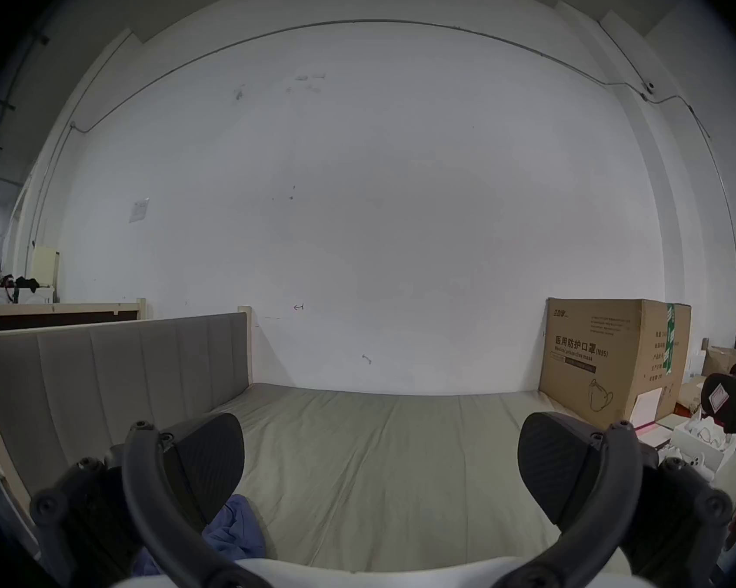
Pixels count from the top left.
The point at (575, 363) appears at a camera distance of 0.80 m.
As the crow flies, the point at (337, 271) to the point at (285, 208) is 0.43 m.
The estimated depth of the point at (581, 403) from the camera is 0.70 m.
The point at (337, 271) is at a depth of 1.14 m.
The point at (331, 211) and the point at (463, 268) sit about 0.69 m from each other.
The point at (463, 268) sits 1.11 m from the camera.
